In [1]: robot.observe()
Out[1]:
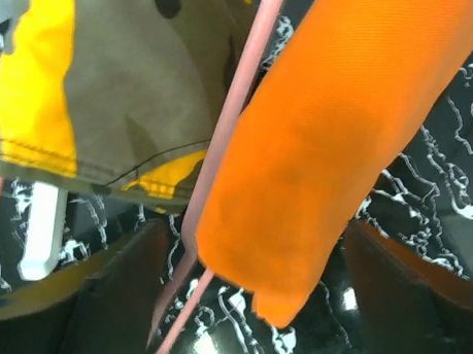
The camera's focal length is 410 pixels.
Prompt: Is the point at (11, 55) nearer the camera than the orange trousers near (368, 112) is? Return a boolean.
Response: False

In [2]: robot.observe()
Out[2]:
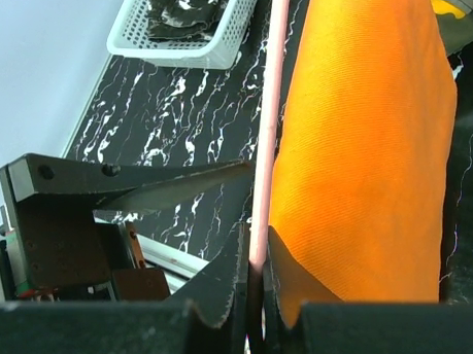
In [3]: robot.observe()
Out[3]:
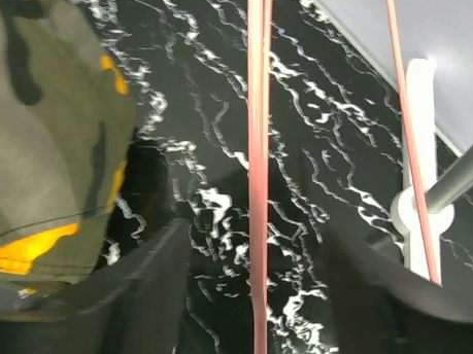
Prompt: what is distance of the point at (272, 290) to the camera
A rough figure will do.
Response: The point at (272, 290) sits about 416 mm away.

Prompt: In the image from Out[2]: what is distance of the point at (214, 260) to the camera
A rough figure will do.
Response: Maybe 102 mm.

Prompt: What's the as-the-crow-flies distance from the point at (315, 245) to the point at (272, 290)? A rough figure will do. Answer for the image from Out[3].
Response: Approximately 66 mm.

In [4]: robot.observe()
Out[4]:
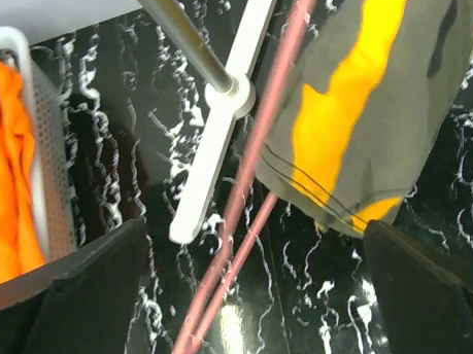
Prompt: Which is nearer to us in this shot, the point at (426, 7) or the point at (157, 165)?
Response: The point at (426, 7) is closest.

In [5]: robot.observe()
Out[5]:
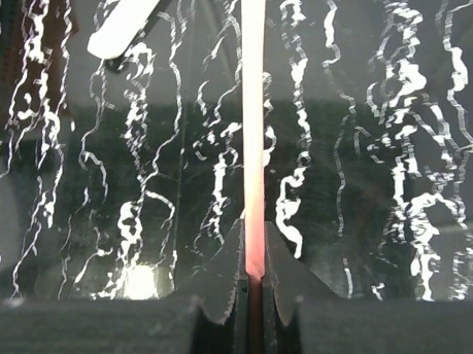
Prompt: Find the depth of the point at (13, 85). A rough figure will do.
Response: 492 mm or so.

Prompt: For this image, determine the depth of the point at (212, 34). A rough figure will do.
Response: Roughly 477 mm.

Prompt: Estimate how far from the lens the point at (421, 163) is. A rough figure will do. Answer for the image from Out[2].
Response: It's roughly 231 mm from the lens.

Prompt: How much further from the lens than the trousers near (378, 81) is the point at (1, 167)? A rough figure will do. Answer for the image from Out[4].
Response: By about 220 mm.

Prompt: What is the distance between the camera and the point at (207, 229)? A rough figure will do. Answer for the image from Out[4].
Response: Somewhere near 490 mm.

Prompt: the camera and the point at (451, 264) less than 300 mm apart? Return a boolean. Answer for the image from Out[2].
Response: False

